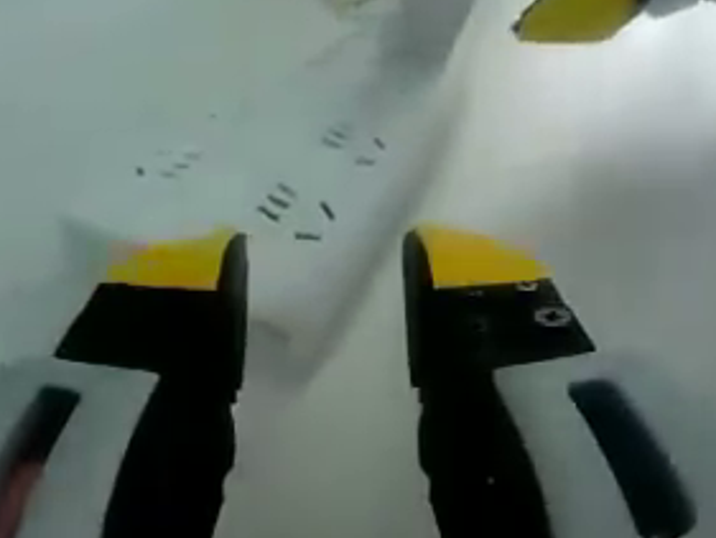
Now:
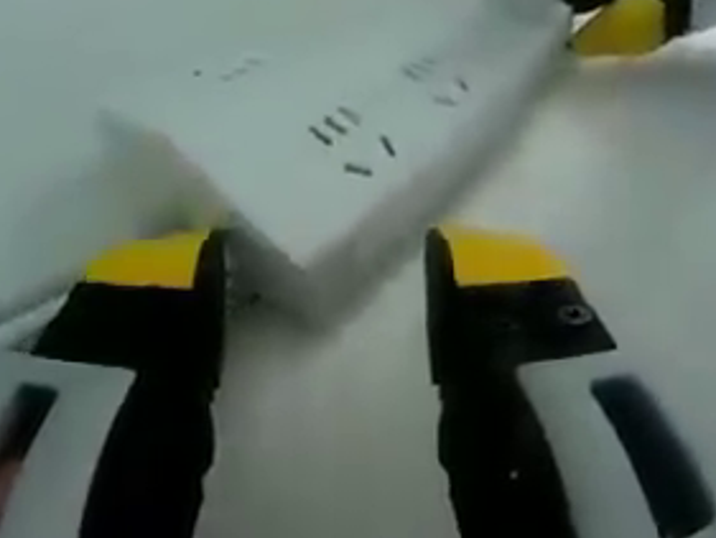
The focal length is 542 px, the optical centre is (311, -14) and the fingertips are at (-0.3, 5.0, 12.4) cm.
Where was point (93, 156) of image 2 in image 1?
[51, 253]
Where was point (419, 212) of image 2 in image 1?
[363, 271]
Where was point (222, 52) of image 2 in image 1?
[162, 144]
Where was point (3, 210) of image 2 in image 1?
out of view
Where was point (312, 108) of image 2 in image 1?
[256, 187]
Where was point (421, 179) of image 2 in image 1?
[363, 239]
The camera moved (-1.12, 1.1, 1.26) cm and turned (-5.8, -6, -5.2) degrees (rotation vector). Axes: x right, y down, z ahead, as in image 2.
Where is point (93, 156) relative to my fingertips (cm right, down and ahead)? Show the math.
Match in image 1: (51, 253)
Lens distortion: too large to triangulate
Depth by eye ~ 16.7 cm
Right of the camera ~ -7.4 cm
Down from the camera ~ 5.8 cm
Offset = (right, down, depth) - fingertips = (-7.4, 5.8, 16.7) - (-0.3, 5.0, 12.4) = (-7.1, 0.8, 4.3) cm
Would closing now pinch that exact spot? no
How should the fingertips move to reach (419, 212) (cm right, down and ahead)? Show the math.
Match in image 1: (363, 271)
Lens distortion: too large to triangulate
Depth by eye ~ 14.1 cm
Right of the camera ~ 3.0 cm
Down from the camera ~ 6.4 cm
Offset = (right, down, depth) - fingertips = (3.0, 6.4, 14.1) - (-0.3, 5.0, 12.4) = (3.3, 1.4, 1.7) cm
Would closing now pinch that exact spot? no
